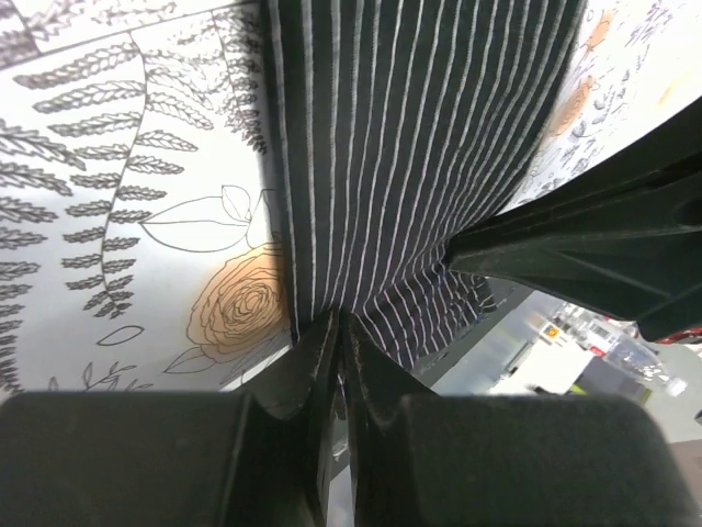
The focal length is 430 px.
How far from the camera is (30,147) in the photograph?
0.060 metres

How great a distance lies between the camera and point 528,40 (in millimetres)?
121

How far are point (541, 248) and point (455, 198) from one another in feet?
0.124

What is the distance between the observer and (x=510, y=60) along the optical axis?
0.123 m

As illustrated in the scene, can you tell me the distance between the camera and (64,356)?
0.277 ft

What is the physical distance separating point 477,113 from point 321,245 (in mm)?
63

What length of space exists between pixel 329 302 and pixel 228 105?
0.075 metres

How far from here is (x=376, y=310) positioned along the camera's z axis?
0.162m

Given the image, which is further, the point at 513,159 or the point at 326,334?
the point at 513,159

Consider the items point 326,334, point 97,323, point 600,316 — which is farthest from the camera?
point 600,316

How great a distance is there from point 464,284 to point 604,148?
205 millimetres

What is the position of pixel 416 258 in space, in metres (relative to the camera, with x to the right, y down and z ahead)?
(0.028, -0.003, 0.163)

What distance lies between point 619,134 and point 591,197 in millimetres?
223

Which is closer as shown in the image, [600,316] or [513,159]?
[513,159]

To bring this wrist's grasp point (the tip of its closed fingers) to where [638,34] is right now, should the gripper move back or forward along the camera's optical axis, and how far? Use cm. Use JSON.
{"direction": "forward", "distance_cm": 6.7}

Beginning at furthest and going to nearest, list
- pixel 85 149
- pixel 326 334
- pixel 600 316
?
pixel 600 316
pixel 326 334
pixel 85 149

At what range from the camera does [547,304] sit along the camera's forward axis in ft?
2.042

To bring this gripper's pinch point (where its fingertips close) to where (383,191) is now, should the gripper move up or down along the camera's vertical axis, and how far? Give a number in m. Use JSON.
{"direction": "up", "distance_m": 0.040}

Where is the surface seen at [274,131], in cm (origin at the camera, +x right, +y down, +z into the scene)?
(-1.4, -2.8, 8.9)

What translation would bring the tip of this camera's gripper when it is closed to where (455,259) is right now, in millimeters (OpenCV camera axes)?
(47, -21, 22)

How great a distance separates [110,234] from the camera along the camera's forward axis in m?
0.077

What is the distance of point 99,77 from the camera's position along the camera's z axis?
0.200 ft

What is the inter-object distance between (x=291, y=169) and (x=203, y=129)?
0.024 m

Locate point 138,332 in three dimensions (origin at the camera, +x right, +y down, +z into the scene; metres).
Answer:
(-0.045, 0.014, 0.095)

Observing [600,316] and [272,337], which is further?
[600,316]

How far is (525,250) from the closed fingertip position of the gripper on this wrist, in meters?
0.075

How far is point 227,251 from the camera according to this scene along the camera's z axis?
3.94 inches
